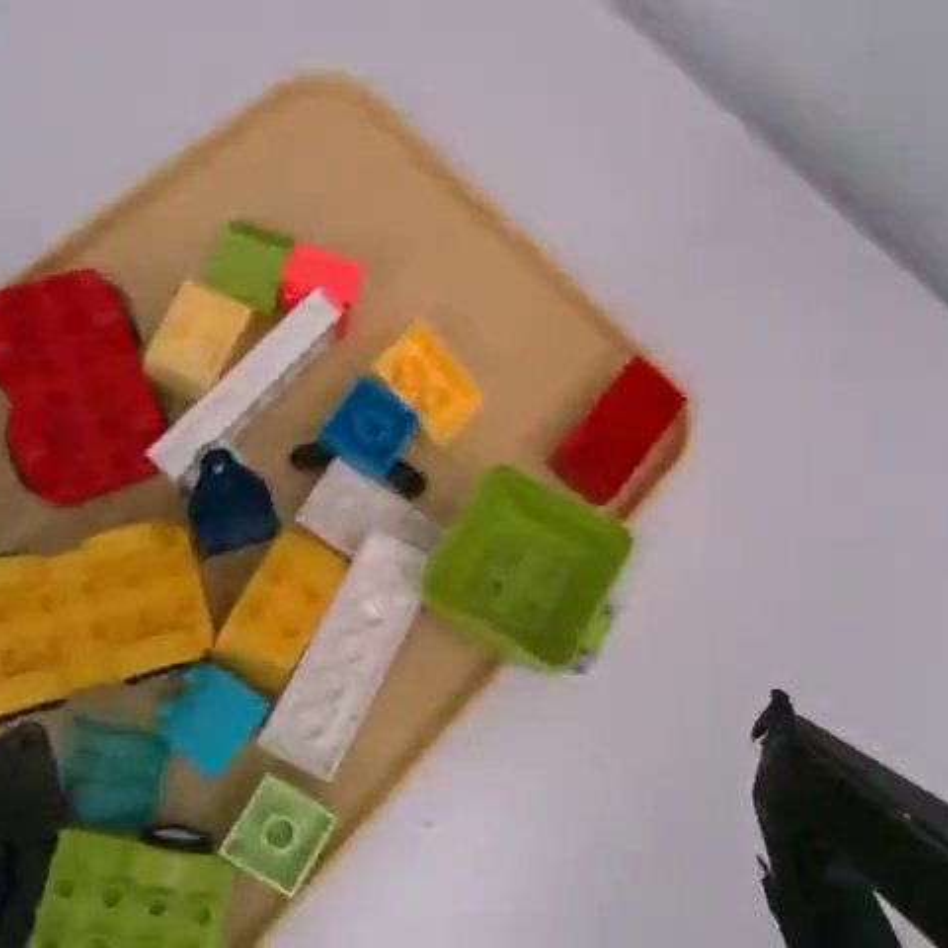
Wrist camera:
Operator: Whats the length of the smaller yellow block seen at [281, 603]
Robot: 59 mm
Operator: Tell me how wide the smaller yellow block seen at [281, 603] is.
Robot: 32 mm
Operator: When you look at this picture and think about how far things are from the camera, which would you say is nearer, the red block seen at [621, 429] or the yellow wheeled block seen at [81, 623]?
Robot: The yellow wheeled block
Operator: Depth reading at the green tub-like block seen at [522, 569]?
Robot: 317 mm
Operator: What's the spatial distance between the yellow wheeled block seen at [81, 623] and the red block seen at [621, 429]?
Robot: 239 mm
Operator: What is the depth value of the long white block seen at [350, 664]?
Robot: 306 mm
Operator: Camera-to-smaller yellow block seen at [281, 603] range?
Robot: 306 mm
